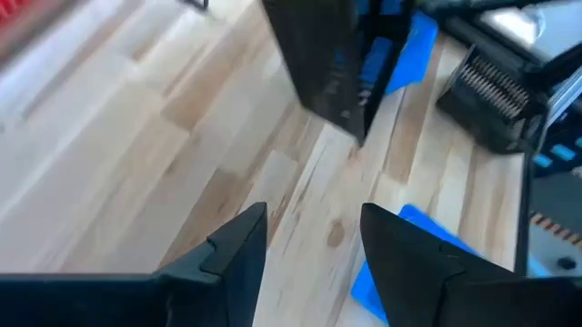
Q: Is it a move to the right to line the TCP up with the blue basket seen at column 365, row 293?
A: yes
Q: How far forward along the gripper's pointing direction does the blue basket seen at column 365, row 293 sit relative to the gripper's fingertips?
A: 6.1 inches
